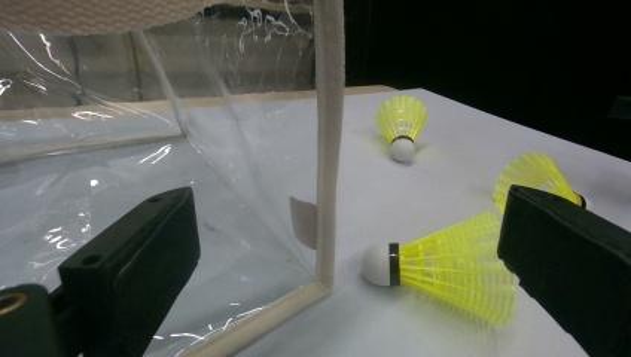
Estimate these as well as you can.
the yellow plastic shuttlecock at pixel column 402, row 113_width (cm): 5.4
